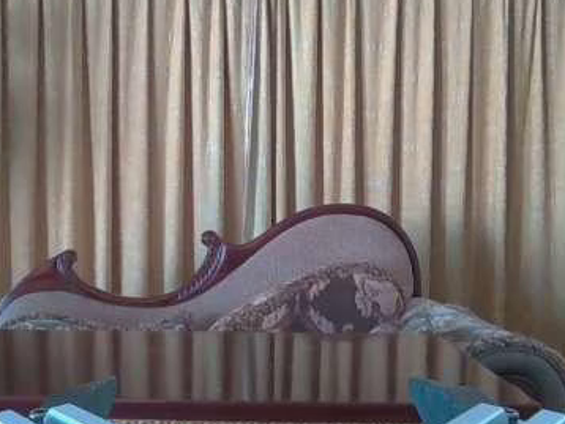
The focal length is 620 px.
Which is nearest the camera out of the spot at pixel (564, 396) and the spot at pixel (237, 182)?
spot at pixel (564, 396)
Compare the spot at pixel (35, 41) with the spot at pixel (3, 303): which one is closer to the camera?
spot at pixel (3, 303)
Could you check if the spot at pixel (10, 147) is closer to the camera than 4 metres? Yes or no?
yes
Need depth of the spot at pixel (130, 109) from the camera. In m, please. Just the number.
2.90
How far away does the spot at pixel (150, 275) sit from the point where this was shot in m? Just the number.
2.91
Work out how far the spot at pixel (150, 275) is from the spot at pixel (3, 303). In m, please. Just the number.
0.75
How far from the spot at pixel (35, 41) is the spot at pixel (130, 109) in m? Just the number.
0.56
